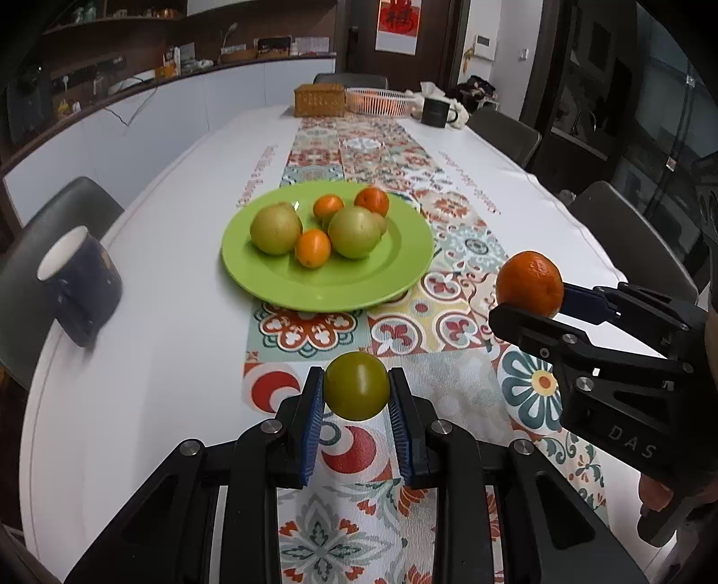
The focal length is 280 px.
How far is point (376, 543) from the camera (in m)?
0.122
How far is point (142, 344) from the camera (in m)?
0.194
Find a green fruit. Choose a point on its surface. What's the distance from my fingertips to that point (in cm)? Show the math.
Where the fingertips would meet: at (355, 377), depth ≈ 13.1 cm
Green fruit: at (355, 380), depth ≈ 10.6 cm
Ahead = object depth − fingertip depth = 10.6 − 13.1 = -2.5 cm
Right of the fingertips ≈ 0.0 cm
Down from the fingertips ≈ -0.5 cm
Total distance = √(ahead² + right² + down²) = √((-2.5)² + 0.0² + (-0.5)²) = 2.5 cm
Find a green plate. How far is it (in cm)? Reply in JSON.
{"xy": [345, 285], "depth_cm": 24.2}
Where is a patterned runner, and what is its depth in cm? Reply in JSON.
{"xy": [357, 526], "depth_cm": 12.9}
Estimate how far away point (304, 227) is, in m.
0.299
